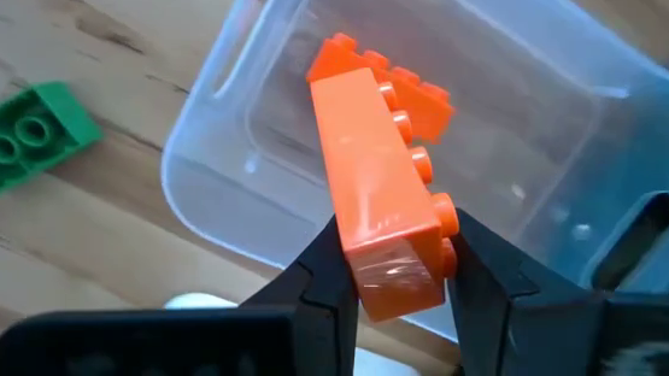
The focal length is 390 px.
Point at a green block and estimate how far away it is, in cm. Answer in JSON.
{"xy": [29, 134], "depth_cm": 17.5}
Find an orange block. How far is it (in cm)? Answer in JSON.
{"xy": [398, 223], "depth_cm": 8.1}
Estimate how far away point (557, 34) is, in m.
0.21
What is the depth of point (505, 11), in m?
0.20
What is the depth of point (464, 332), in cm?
8.0
